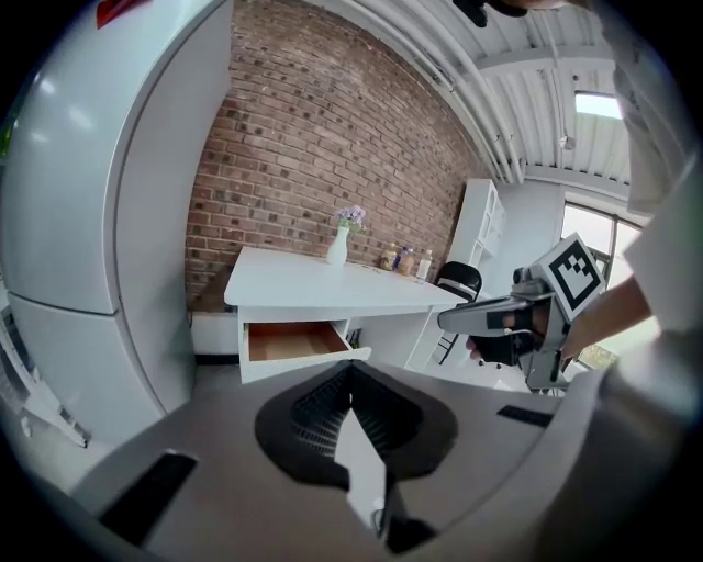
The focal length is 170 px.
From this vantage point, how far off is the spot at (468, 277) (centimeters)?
138.9 cm
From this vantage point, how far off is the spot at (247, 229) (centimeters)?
73.3 cm
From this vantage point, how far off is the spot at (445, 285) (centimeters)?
159.4 cm
